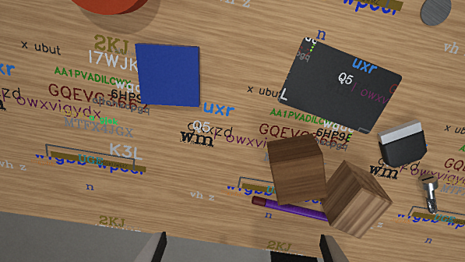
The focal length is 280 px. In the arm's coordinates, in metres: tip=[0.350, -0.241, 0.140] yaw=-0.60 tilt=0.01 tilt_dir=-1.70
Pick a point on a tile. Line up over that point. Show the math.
Tile: at (168, 74)
Where the gripper would land: (245, 133)
Gap right in the picture ≈ -0.059 m
Gap up in the picture ≈ 0.051 m
Picture right, in the arm's axes = (cos(yaw), sin(yaw)) = (cos(-0.60), sin(-0.60)) = (0.825, -0.565)
Picture up, in the arm's axes = (-sin(yaw), cos(yaw)) = (0.565, 0.825)
Move = gap right * picture right + gap up * picture up = -0.059 * (0.825, -0.565) + 0.051 * (0.565, 0.825) = (-0.020, 0.075) m
Goal = tip + move = (0.350, -0.241) + (-0.020, 0.075) = (0.330, -0.166) m
Distance to move = sqrt((-0.020)^2 + 0.075^2) = 0.078 m
Lined up already (within 0.02 m)? 0.078 >= 0.02, so no
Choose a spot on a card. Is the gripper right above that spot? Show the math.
Card: at (337, 86)
Where the gripper would land: (245, 133)
Gap right in the picture ≈ 0.074 m
Gap up in the picture ≈ 0.043 m
Picture right, in the arm's axes = (cos(yaw), sin(yaw)) = (cos(-0.60), sin(-0.60)) = (0.825, -0.565)
Picture up, in the arm's axes = (-sin(yaw), cos(yaw)) = (0.565, 0.825)
Move = gap right * picture right + gap up * picture up = 0.074 * (0.825, -0.565) + 0.043 * (0.565, 0.825) = (0.085, -0.006) m
Goal = tip + move = (0.350, -0.241) + (0.085, -0.006) = (0.435, -0.247) m
Distance to move = sqrt(0.085^2 + (-0.006)^2) = 0.085 m
Lined up (within 0.02 m)? 0.085 >= 0.02, so no
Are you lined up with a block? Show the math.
Block: at (354, 200)
Where the gripper would land: (245, 133)
Gap right in the picture ≈ 0.085 m
Gap up in the picture ≈ -0.034 m
Picture right, in the arm's axes = (cos(yaw), sin(yaw)) = (cos(-0.60), sin(-0.60)) = (0.825, -0.565)
Picture up, in the arm's axes = (-sin(yaw), cos(yaw)) = (0.565, 0.825)
Move = gap right * picture right + gap up * picture up = 0.085 * (0.825, -0.565) + (-0.034) * (0.565, 0.825) = (0.051, -0.076) m
Goal = tip + move = (0.350, -0.241) + (0.051, -0.076) = (0.401, -0.317) m
Distance to move = sqrt(0.051^2 + (-0.076)^2) = 0.092 m
Lined up (within 0.02 m)? 0.092 >= 0.02, so no
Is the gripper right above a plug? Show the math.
Plug: at (403, 143)
Where the gripper would land: (245, 133)
Gap right in the picture ≈ 0.132 m
Gap up in the picture ≈ -0.002 m
Picture right, in the arm's axes = (cos(yaw), sin(yaw)) = (cos(-0.60), sin(-0.60)) = (0.825, -0.565)
Picture up, in the arm's axes = (-sin(yaw), cos(yaw)) = (0.565, 0.825)
Move = gap right * picture right + gap up * picture up = 0.132 * (0.825, -0.565) + (-0.002) * (0.565, 0.825) = (0.108, -0.076) m
Goal = tip + move = (0.350, -0.241) + (0.108, -0.076) = (0.458, -0.317) m
Distance to move = sqrt(0.108^2 + (-0.076)^2) = 0.132 m
Lined up (within 0.02 m)? 0.132 >= 0.02, so no
